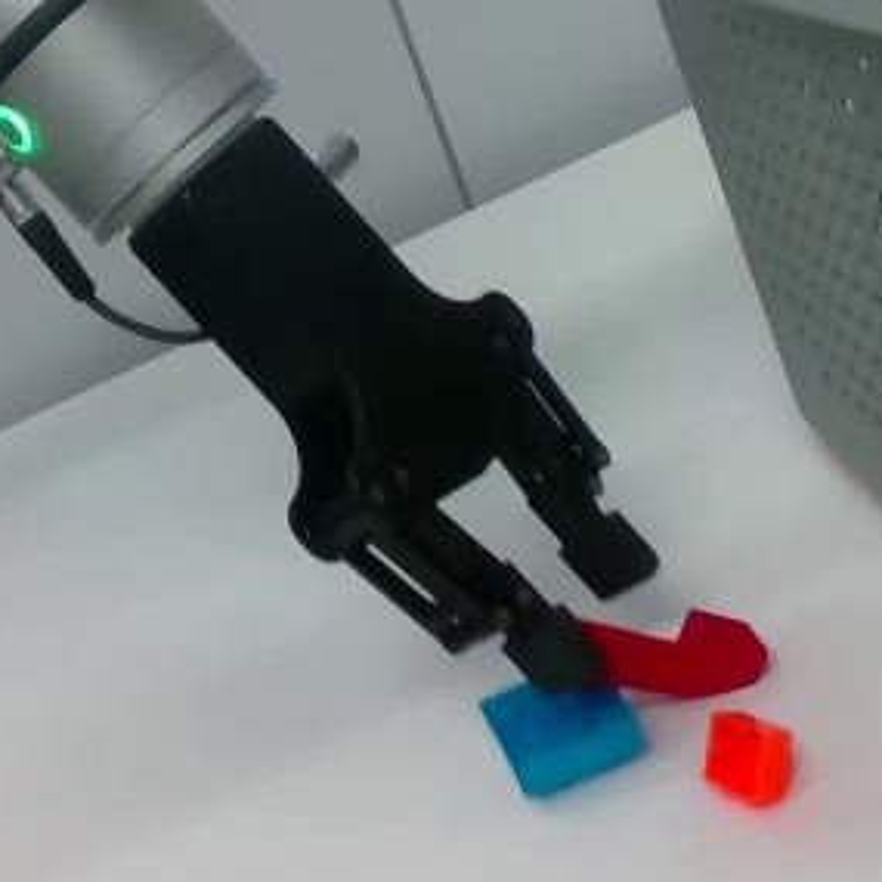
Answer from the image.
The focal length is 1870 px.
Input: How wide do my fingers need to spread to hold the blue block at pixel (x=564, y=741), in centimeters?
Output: 2.3 cm
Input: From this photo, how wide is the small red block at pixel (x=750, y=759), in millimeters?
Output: 19 mm
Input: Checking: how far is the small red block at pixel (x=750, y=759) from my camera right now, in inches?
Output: 16.5 in
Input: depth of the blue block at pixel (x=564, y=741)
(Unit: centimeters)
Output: 45.1 cm
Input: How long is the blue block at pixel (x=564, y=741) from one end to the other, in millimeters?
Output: 32 mm
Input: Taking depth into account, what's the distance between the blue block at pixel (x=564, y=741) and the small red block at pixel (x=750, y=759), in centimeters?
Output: 4.9 cm
